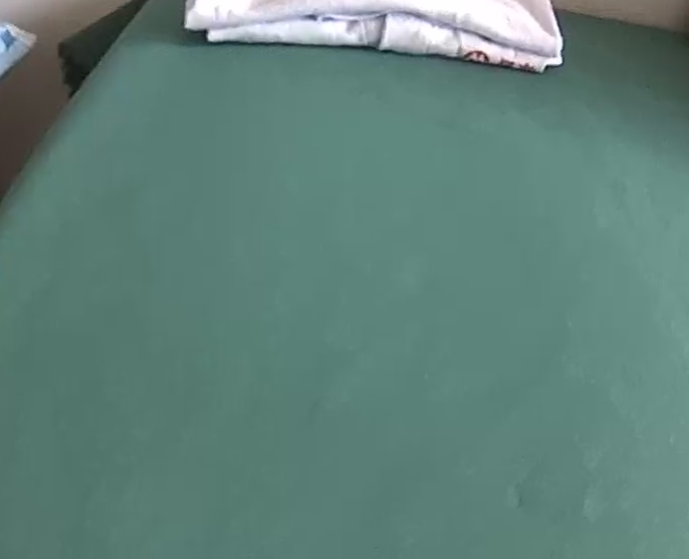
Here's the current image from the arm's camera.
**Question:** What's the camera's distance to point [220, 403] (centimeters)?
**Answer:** 26.9 centimeters

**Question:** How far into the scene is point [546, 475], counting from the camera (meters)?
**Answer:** 0.256 meters

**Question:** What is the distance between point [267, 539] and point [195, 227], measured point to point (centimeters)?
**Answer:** 16.7 centimeters

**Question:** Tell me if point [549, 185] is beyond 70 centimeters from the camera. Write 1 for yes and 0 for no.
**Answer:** 0

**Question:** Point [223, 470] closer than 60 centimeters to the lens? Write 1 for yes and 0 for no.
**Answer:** 1

